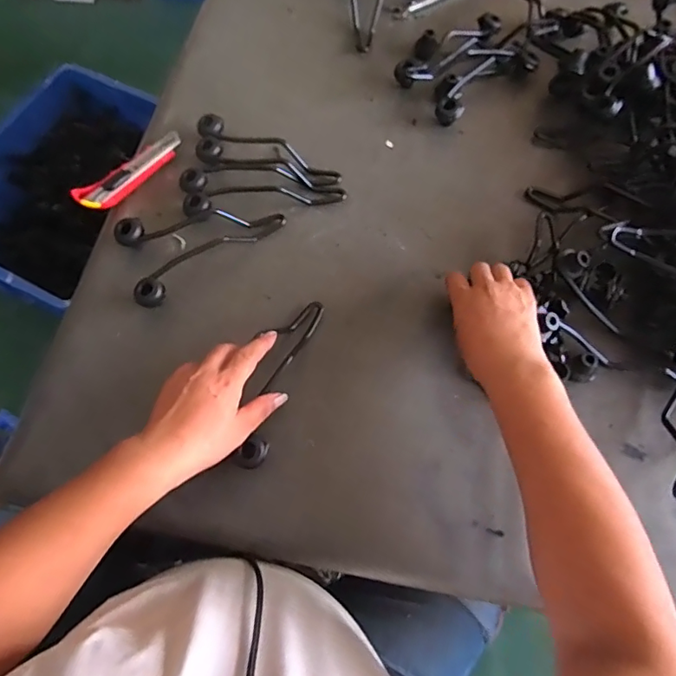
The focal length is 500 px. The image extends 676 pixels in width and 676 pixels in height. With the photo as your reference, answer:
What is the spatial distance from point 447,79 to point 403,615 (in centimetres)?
68.5

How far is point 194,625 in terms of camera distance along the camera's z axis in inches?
13.76

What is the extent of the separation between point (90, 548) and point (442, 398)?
1.180 feet

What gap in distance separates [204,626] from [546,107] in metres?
0.74

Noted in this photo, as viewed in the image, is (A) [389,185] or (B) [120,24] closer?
(A) [389,185]

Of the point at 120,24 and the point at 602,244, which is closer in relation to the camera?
the point at 602,244

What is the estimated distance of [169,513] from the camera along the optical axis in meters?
0.50

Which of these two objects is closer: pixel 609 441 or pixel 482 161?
pixel 609 441

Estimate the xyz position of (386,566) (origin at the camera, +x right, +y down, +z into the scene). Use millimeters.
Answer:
(50, 235, 509)

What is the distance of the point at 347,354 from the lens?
564 millimetres

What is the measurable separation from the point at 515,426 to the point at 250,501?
28.0 centimetres

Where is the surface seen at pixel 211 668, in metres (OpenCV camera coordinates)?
(-0.079, 0.206, 0.309)

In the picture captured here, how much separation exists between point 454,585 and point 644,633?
0.20 m

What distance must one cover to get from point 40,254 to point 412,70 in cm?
106.7

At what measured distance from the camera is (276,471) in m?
0.53

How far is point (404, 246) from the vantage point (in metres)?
0.62

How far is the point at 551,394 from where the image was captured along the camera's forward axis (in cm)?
41.3

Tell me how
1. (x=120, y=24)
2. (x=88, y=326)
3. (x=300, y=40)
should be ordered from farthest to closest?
(x=120, y=24) > (x=300, y=40) > (x=88, y=326)

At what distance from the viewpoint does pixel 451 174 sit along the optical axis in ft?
2.17

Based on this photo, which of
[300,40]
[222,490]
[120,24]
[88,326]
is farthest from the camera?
[120,24]

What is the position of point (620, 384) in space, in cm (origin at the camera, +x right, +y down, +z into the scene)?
(31.2, 5.1, 54.6)

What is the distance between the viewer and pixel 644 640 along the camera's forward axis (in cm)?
31.7

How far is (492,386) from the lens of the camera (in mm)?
442
